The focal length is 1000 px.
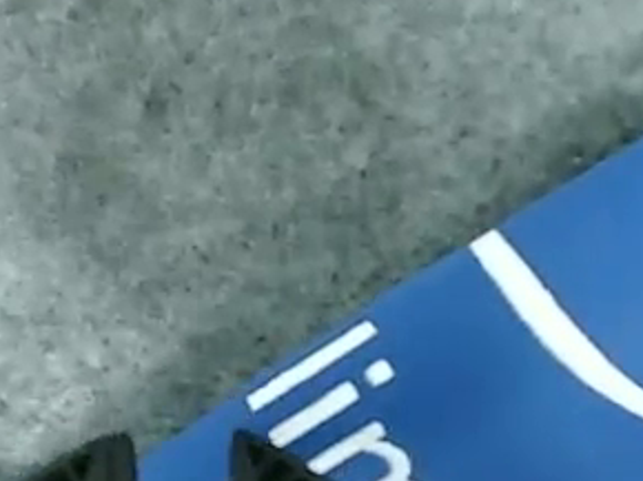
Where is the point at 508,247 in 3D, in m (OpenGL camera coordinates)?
(0.024, -0.001, -0.136)

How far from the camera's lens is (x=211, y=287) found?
0.15m

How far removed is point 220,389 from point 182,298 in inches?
0.59

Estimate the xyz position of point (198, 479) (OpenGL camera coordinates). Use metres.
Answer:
(-0.017, -0.034, -0.139)

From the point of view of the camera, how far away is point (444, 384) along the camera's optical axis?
0.14 metres

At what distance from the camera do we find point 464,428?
138 mm

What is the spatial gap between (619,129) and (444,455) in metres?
0.05

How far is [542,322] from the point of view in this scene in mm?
137

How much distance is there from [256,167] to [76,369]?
4.0cm

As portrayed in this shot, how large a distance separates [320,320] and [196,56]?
4.2 centimetres

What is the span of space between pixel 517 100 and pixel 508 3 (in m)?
0.01

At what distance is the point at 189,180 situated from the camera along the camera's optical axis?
0.14 metres

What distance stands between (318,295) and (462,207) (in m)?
0.02

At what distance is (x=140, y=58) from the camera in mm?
142

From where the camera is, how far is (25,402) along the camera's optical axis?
0.15 metres

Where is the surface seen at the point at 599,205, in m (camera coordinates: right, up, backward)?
(0.036, 0.004, -0.136)

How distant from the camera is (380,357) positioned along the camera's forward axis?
0.14 meters

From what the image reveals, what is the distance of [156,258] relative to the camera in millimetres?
145
